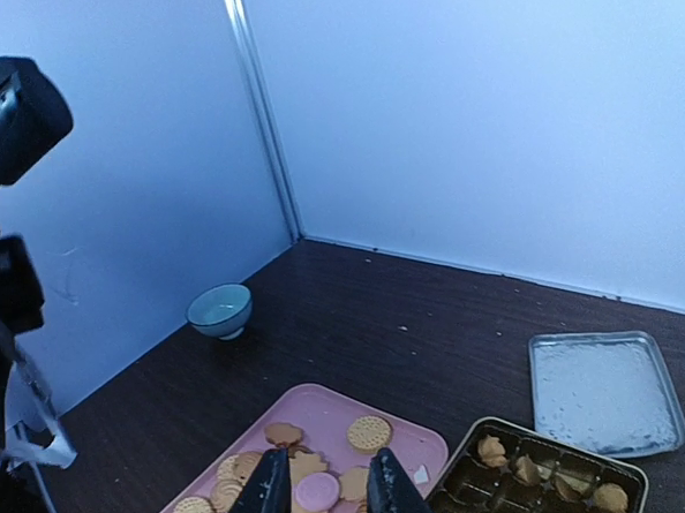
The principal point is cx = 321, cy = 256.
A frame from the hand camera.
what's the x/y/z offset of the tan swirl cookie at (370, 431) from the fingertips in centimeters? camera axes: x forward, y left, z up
(30.6, -5.2, -13.9)
